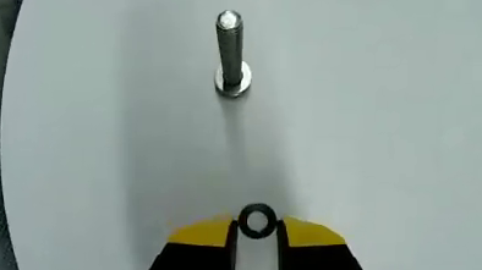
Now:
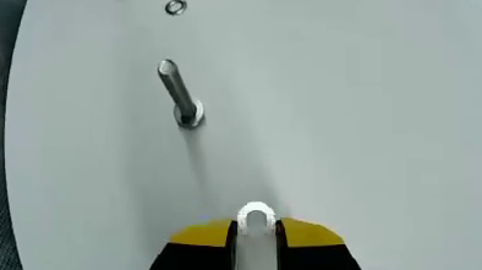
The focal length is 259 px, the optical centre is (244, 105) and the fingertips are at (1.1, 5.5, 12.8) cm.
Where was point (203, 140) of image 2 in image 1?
[244, 114]
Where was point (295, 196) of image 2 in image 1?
[314, 192]
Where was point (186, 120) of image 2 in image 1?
[228, 88]
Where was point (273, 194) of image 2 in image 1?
[291, 190]
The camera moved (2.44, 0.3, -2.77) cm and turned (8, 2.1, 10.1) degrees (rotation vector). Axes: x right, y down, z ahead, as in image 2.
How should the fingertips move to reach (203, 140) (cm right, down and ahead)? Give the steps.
Same point in image 1: (244, 114)
Lens distortion: small
Without the rotation = (244, 114) rotated by (-8, -2.1, -10.1) degrees = (239, 151)
Shift in x = 239 − 203 = 36 px
Pixels from centre = 239 − 244 = -5 px
Depth = (focal length × move right − pixels from centre × move ahead) ÷ shift = (259 × 2.44 − (-5) × (-2.77)) ÷ 36 = (631.96 − 13.85) ÷ 36 = 618.11 ÷ 36 = 17.2 cm
Right of the camera = (x − centre x) × depth ÷ focal length = (203 − 244) × 17.2 ÷ 259 = -2.7 cm
Down from the camera = (y − centre y) × depth ÷ focal length = (140 − 105) × 17.2 ÷ 259 = 2.3 cm
From the fingertips = (right, down, depth) − fingertips = (-2.7, 2.3, 17.2) − (1.1, 5.5, 12.8) = (-3.8, -3.2, 4.4) cm
Between the fingers? no
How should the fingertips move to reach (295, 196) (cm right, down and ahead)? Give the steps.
Same point in image 1: (314, 192)
Lens distortion: too large to triangulate
Estimated depth ≈ 15.8 cm
Right of the camera ≈ 3.3 cm
Down from the camera ≈ 5.8 cm
From the fingertips = (right, down, depth) − fingertips = (3.3, 5.8, 15.8) − (1.1, 5.5, 12.8) = (2.2, 0.3, 3.0) cm
Between the fingers? no
